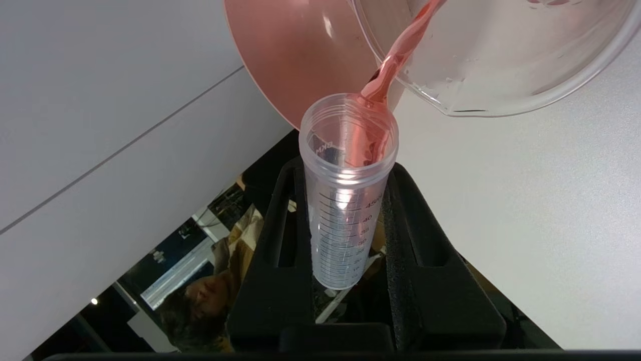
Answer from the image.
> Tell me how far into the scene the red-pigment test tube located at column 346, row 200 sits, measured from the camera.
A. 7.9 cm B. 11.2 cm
B. 11.2 cm
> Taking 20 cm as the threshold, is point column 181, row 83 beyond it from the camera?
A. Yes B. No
A. Yes
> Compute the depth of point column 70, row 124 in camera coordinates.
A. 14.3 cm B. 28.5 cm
B. 28.5 cm
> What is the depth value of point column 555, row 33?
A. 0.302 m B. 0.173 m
B. 0.173 m
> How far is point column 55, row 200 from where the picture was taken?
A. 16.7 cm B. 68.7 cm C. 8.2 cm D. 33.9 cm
D. 33.9 cm
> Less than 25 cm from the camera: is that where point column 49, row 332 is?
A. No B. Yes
A. No
